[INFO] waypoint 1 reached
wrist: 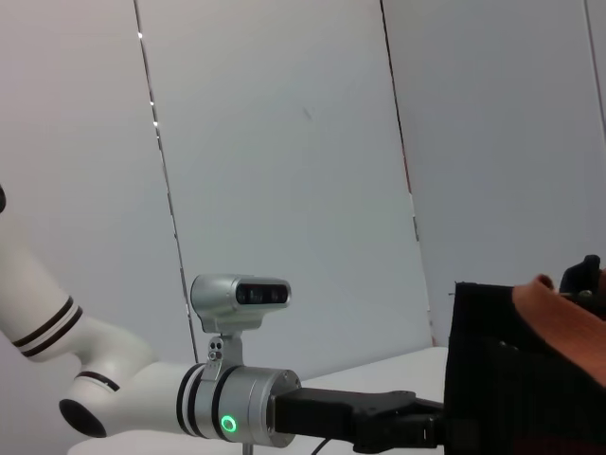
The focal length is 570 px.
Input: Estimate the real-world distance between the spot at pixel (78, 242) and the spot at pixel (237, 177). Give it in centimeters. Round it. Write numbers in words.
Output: twenty-five centimetres
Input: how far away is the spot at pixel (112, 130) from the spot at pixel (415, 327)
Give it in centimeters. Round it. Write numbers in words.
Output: sixty centimetres
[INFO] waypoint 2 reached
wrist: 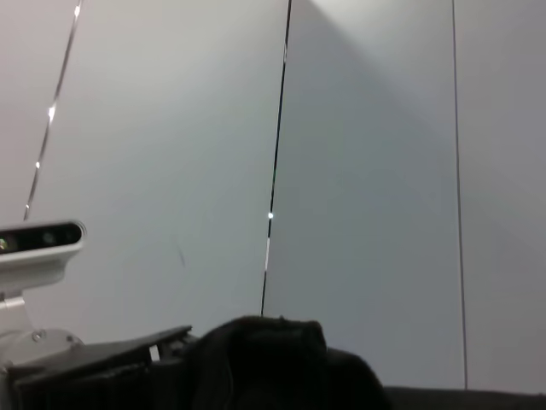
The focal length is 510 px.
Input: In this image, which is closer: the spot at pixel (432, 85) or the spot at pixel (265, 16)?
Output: the spot at pixel (432, 85)
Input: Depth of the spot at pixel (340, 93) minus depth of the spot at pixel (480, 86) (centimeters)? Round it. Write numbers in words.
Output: twenty-one centimetres
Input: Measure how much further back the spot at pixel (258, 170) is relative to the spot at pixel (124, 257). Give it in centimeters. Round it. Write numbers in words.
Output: seventeen centimetres
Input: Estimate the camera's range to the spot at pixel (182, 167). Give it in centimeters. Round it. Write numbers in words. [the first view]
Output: eighty-eight centimetres
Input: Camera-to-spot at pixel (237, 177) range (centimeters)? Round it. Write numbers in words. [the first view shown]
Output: ninety-one centimetres
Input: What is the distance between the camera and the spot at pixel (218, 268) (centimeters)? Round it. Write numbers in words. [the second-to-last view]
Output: ninety centimetres
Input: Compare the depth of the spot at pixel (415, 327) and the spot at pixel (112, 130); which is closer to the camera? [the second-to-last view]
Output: the spot at pixel (112, 130)
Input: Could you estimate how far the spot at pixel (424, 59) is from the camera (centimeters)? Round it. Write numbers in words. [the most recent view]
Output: seventy-six centimetres
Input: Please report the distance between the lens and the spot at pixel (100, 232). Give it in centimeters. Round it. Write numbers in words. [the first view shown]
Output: eighty-four centimetres
